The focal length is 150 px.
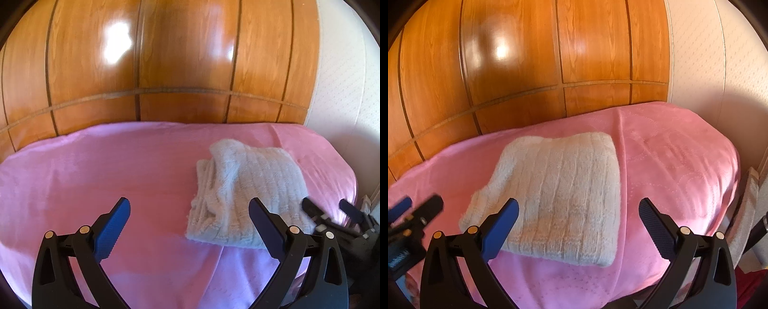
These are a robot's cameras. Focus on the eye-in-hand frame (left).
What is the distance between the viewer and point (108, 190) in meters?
0.283

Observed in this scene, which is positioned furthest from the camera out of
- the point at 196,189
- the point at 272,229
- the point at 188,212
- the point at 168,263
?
the point at 196,189

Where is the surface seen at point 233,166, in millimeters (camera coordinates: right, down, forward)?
(83, 16, 268)

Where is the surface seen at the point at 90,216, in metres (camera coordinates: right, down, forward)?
(-0.194, 0.114, 0.224)

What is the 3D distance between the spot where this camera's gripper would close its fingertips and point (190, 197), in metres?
0.166

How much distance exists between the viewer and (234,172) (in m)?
0.263

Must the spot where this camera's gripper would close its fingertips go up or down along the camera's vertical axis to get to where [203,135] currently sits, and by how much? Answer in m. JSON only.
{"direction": "up", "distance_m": 0.113}

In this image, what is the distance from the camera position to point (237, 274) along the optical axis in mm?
168

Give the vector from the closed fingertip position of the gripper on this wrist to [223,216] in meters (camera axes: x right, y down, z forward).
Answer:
(0.046, 0.043, 0.055)

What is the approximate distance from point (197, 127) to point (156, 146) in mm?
204

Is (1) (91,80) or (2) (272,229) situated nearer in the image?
(2) (272,229)

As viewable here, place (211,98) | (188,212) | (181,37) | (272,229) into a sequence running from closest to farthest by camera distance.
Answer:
(272,229)
(188,212)
(181,37)
(211,98)

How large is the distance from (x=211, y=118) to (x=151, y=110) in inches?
10.93

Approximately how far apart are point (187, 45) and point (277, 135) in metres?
0.536

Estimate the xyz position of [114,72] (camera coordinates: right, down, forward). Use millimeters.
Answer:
(-273, -312, 420)

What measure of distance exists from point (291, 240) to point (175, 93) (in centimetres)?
58.5

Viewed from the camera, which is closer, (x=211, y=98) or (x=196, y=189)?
(x=196, y=189)

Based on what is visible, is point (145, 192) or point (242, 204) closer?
point (242, 204)

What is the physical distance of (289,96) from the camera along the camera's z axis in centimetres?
70.9

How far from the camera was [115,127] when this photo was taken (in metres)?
0.508

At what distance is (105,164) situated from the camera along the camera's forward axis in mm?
347

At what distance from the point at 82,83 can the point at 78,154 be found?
281mm

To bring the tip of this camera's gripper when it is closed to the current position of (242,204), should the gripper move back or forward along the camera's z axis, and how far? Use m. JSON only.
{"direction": "forward", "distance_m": 0.080}

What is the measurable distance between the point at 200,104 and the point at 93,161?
0.474m

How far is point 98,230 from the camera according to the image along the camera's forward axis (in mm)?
65

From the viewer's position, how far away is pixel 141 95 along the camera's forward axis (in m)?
0.508

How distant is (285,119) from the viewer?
811mm
